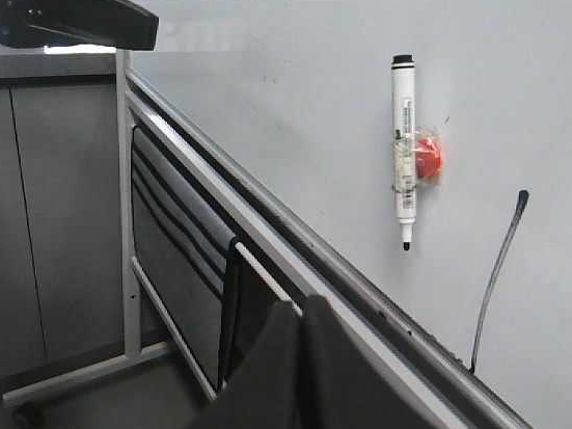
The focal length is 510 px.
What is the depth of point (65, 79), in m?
0.908
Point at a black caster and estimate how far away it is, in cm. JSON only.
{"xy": [28, 417], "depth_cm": 115.3}
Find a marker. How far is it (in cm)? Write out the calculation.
Location: (402, 62)
Opposite edges: (403, 55), (407, 249)
Size in pixels = sqrt((407 - 403)^2 + (249 - 55)^2) = 194 px
Physical size: about 13.7 cm
Distance = focal length * physical size / size in pixels = 510 * 13.7 / 194 = 36.0 cm
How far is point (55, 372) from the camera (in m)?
1.183
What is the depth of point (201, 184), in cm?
71.7
